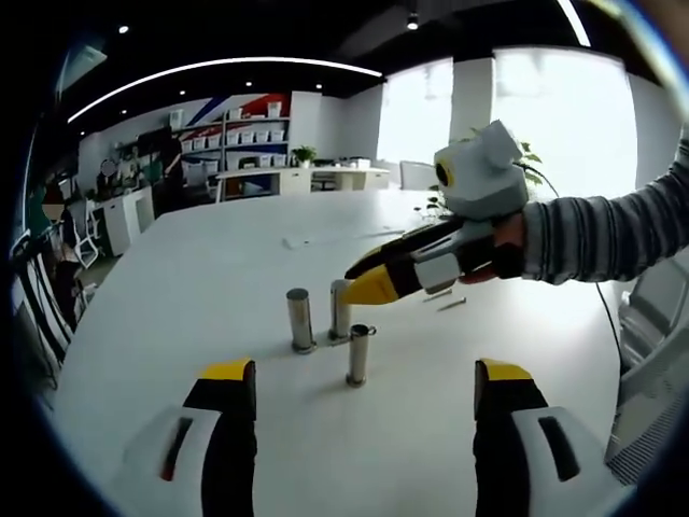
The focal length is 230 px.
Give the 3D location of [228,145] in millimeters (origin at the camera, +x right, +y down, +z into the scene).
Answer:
(-2828, -2535, 3839)

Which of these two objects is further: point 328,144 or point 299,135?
point 328,144

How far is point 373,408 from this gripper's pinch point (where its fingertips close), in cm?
7.5

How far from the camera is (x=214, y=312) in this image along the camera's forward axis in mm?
241

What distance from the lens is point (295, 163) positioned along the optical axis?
3196 millimetres

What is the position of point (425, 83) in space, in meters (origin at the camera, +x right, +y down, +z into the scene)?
(1.070, -2.940, 2.750)

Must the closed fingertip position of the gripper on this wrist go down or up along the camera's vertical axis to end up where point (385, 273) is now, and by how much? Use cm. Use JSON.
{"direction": "up", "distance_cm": 5.1}

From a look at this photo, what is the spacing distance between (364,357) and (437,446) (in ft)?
0.32

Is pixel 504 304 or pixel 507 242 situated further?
pixel 504 304

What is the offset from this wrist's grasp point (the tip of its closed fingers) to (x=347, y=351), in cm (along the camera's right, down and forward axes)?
(-1.6, 2.9, 10.1)

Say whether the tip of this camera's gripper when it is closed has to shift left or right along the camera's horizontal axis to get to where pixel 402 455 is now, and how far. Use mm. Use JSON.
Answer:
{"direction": "right", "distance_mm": 27}

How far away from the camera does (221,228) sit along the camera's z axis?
0.52 meters

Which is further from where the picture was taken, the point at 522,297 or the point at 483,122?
the point at 483,122

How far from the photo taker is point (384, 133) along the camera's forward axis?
3889mm

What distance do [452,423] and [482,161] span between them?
0.21 meters

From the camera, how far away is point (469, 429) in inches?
5.33

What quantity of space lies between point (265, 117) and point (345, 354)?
17.766ft

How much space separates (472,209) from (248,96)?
587.3 cm

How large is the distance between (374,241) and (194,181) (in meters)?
5.09

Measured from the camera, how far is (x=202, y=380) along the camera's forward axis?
0.237 feet

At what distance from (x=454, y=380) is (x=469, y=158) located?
0.20 meters

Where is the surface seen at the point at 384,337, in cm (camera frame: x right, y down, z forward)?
(2.7, 8.0, 23.8)

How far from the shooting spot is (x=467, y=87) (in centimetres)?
199.1

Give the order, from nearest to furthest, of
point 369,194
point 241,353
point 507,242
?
point 507,242 < point 241,353 < point 369,194

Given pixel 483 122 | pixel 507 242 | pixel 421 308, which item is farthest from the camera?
pixel 483 122

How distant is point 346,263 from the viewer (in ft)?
1.28

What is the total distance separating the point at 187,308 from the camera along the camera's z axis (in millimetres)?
238
